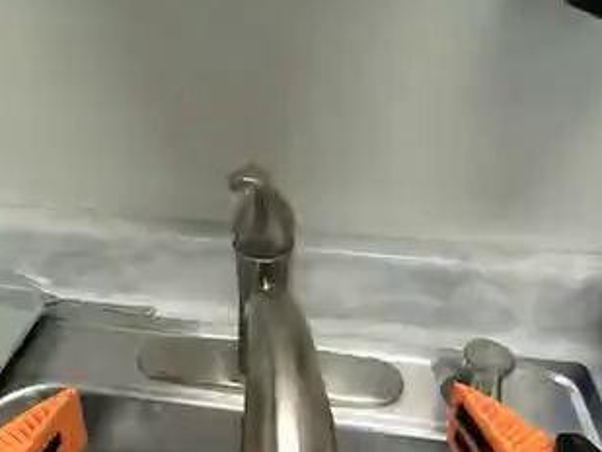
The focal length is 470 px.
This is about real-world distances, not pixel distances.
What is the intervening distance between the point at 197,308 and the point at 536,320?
13.81 inches

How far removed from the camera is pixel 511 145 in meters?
0.41

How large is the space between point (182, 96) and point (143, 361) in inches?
9.99

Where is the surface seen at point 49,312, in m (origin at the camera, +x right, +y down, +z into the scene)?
(-0.282, 0.097, 0.491)

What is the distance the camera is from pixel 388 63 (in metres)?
0.38

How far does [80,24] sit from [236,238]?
0.21 m

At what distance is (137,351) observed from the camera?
458 mm

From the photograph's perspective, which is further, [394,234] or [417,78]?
[394,234]

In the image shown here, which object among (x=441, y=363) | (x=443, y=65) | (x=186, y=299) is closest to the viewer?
(x=443, y=65)

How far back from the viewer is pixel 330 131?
417 mm

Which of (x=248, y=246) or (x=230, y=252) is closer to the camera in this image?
(x=248, y=246)

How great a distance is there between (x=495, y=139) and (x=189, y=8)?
0.26 metres

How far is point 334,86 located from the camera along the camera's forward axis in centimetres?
39.4

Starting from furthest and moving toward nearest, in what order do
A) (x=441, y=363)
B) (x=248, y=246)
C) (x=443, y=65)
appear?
1. (x=441, y=363)
2. (x=443, y=65)
3. (x=248, y=246)

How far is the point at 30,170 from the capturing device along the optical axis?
465 mm

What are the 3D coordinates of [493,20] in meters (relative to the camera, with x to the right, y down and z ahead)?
(0.133, -0.140, 0.359)

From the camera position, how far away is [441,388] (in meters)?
0.44

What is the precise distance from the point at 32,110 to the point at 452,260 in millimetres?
417

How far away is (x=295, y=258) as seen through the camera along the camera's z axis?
472 mm

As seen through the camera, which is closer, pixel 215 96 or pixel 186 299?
pixel 215 96

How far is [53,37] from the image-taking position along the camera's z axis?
0.39 m

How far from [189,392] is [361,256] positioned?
0.696 feet

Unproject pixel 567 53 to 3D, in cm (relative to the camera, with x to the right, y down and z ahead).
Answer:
(18.8, -12.0, 36.6)
